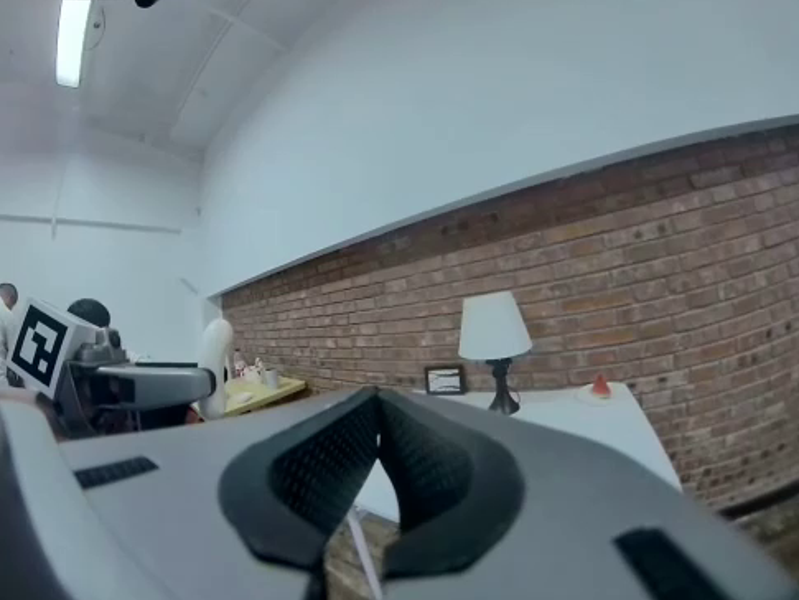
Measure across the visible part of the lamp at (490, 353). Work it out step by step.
Physical size ≈ 17.1 cm
Endpoints: (460, 353), (523, 353)
Size in the image = 523 - 460 = 63 px
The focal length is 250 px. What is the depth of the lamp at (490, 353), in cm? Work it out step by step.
Distance = focal length * physical size / size in the image = 250 * 17.1 / 63 = 67.9 cm
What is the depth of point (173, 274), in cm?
183.6
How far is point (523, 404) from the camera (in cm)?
66.9
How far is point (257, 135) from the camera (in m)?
1.518
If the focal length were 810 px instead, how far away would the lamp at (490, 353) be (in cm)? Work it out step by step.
Distance = focal length * physical size / size in the image = 810 * 17.1 / 63 = 219.9 cm
